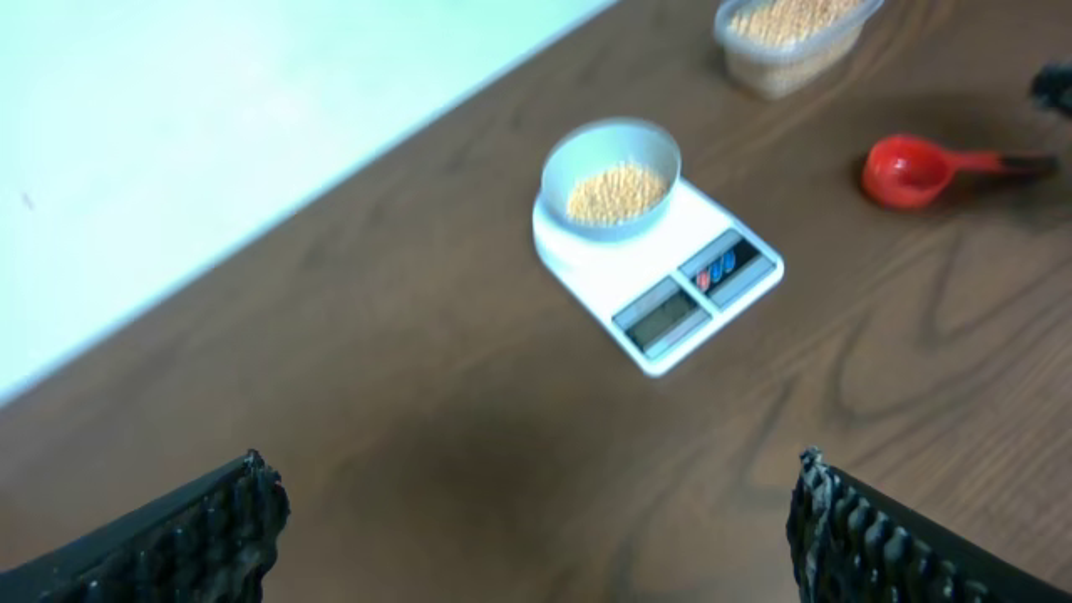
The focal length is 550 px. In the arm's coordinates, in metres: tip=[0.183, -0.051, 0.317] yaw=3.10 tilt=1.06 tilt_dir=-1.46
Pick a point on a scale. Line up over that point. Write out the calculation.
Scale: at (700, 278)
Going straight down, the gripper lands: below the image
Error right in the image ≈ 0.065 m
Error up in the image ≈ 0.251 m
Image right, in the arm's axes = (cos(yaw), sin(yaw)) = (cos(3.10), sin(3.10)) = (-0.999, 0.042)
Image up, in the arm's axes = (-sin(yaw), cos(yaw)) = (-0.042, -0.999)
Move = error right × image right + error up × image up = 0.065 × (-0.999, 0.042) + 0.251 × (-0.042, -0.999) = (-0.075, -0.248) m
Goal = tip + move = (0.183, -0.051) + (-0.075, -0.248) = (0.108, -0.299) m
Length of the move = √((-0.075)² + (-0.248)²) = 0.259 m
Lined up before moving (within 0.02 m)? 0.259 ≥ 0.02, so no
